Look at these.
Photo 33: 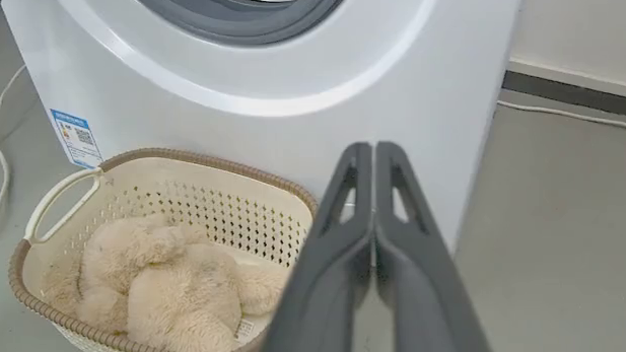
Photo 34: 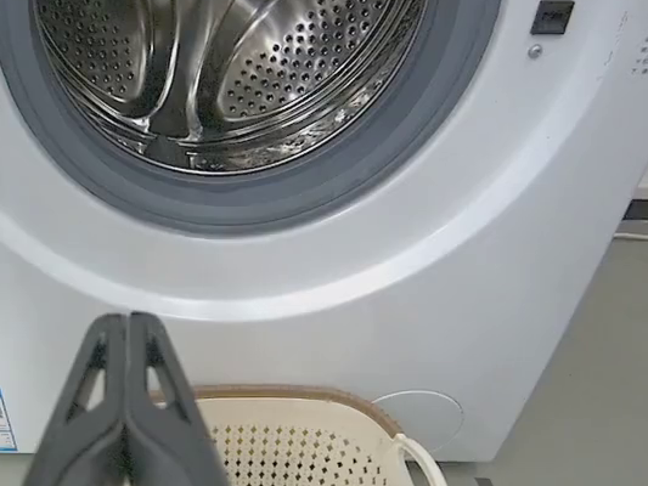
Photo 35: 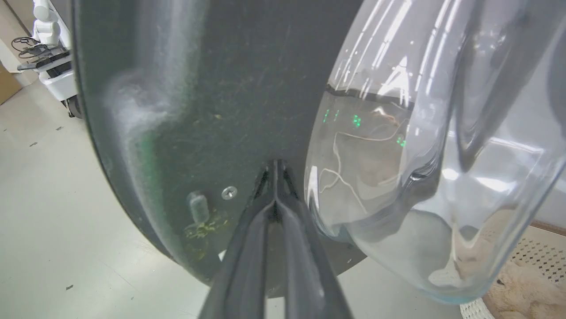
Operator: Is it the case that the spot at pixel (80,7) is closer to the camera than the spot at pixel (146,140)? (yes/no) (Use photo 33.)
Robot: Yes
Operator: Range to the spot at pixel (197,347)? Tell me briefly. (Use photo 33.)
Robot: Roughly 531 mm.
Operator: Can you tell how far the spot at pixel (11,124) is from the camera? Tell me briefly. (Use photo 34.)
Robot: I'd estimate 413 mm.
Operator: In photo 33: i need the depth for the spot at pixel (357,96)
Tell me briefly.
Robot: Looks like 487 mm.
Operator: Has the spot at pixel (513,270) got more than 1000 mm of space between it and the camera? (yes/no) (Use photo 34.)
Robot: No
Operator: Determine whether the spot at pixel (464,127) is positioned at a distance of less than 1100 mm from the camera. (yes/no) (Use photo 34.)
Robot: Yes
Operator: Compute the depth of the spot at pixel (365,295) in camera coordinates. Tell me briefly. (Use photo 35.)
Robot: Around 503 mm.
